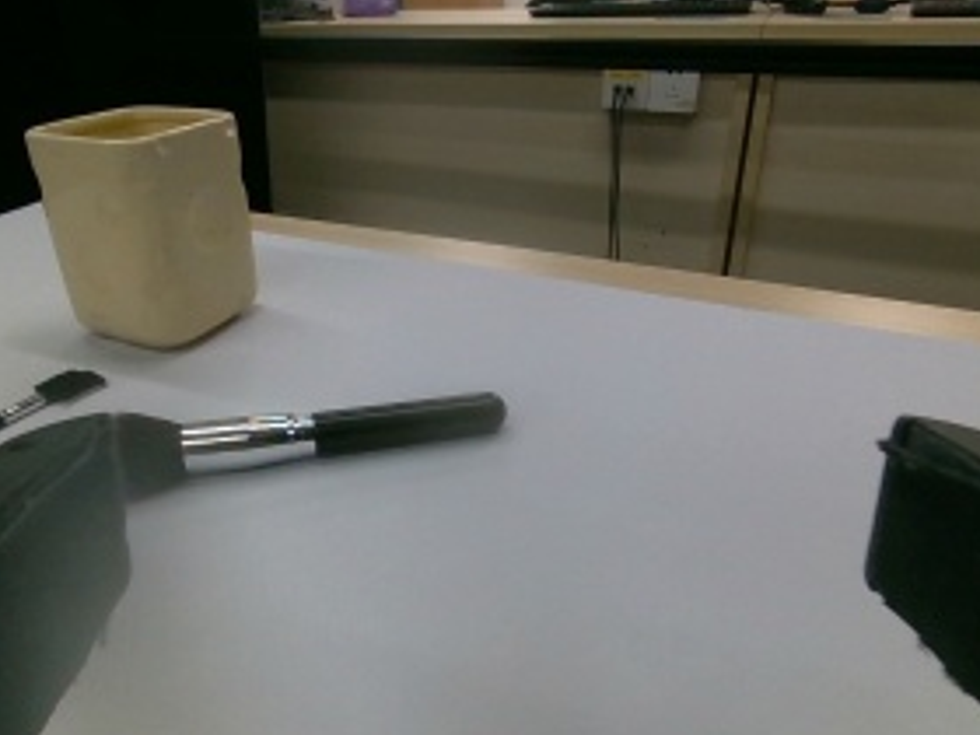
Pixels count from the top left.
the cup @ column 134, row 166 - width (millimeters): 96
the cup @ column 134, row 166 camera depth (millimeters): 346
